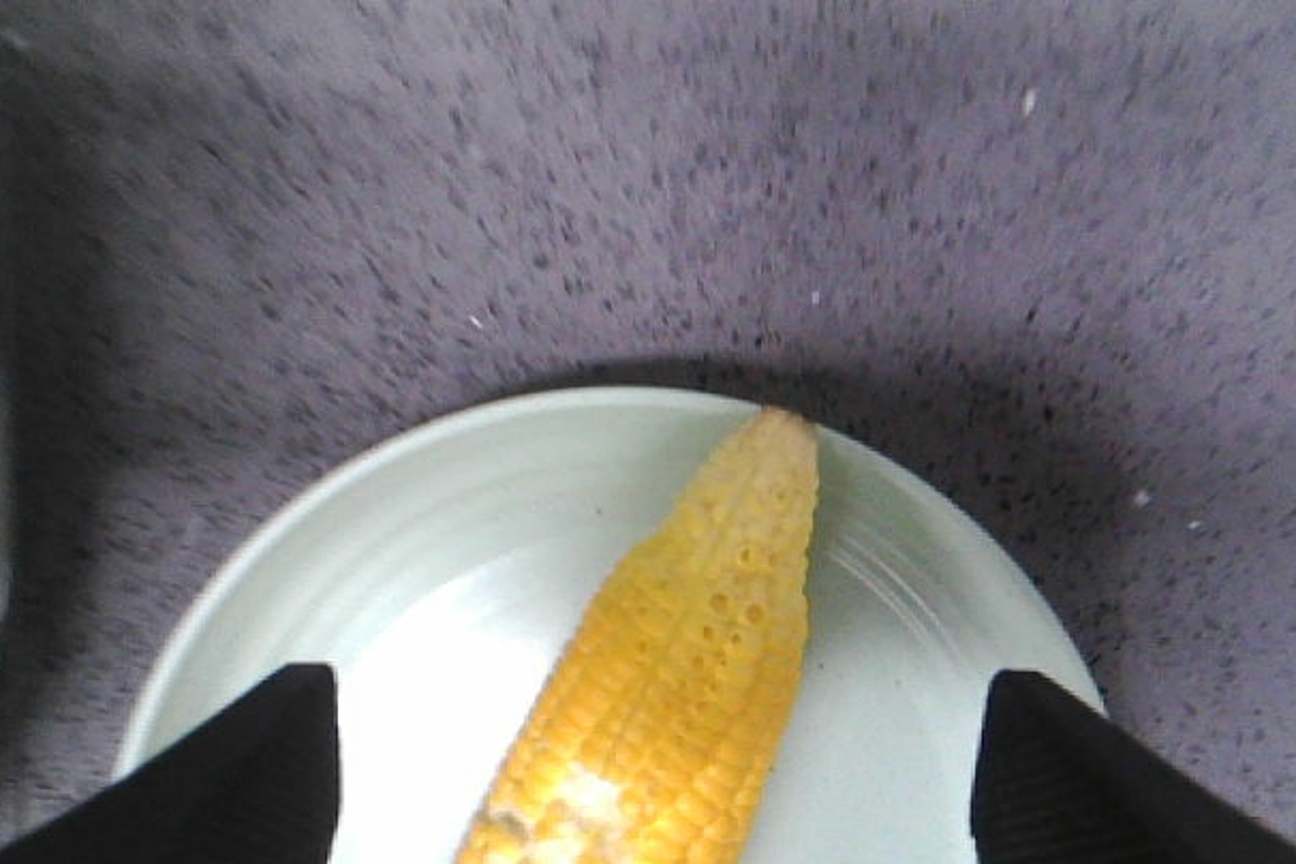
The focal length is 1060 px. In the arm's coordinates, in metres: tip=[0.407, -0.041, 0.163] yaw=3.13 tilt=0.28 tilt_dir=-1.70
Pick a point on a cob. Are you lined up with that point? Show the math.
Cob: pixel (651, 773)
Going straight down, the gripper lands at: (646, 658)
Error right in the picture ≈ 0.001 m
Error up in the picture ≈ -0.018 m
Picture right, in the arm's axes = (cos(yaw), sin(yaw)) = (cos(3.13), sin(3.13)) = (-1.000, 0.012)
Picture up, in the arm's axes = (-sin(yaw), cos(yaw)) = (-0.012, -1.000)
Move = error right × picture right + error up × picture up = 0.001 × (-1.000, 0.012) + (-0.018) × (-0.012, -1.000) = (-0.001, 0.018) m
Goal = tip + move = (0.407, -0.041) + (-0.001, 0.018) = (0.406, -0.023) m
Length of the move = √((-0.001)² + 0.018²) = 0.018 m
Lined up (within 0.02 m)? 0.018 < 0.02, so yes
